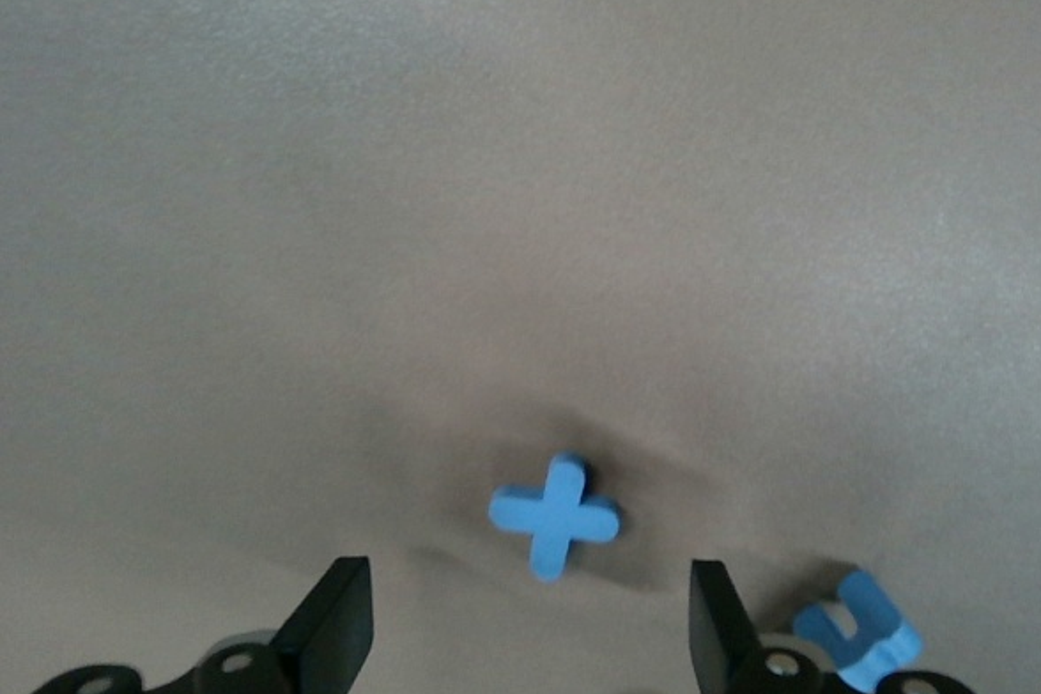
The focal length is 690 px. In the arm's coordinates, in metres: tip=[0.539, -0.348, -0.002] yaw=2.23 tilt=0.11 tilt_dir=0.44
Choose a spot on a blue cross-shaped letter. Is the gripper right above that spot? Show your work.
Blue cross-shaped letter: pixel (553, 512)
Spot straight below the gripper: (531, 597)
Offset right in the image ~ 0.007 m
Offset up in the image ~ 0.026 m
Image right, in the arm's axes = (cos(yaw), sin(yaw)) = (cos(2.23), sin(2.23)) = (-0.612, 0.790)
Image up, in the arm's axes = (-sin(yaw), cos(yaw)) = (-0.790, -0.612)
Move = offset right * image right + offset up * image up = 0.007 * (-0.612, 0.790) + 0.026 * (-0.790, -0.612) = (-0.025, -0.010) m
New position = tip + move = (0.539, -0.348) + (-0.025, -0.010) = (0.514, -0.358) m
Distance to move = sqrt((-0.025)**2 + (-0.010)**2) = 0.027 m
Lined up (within 0.02 m)? 0.027 >= 0.02, so no
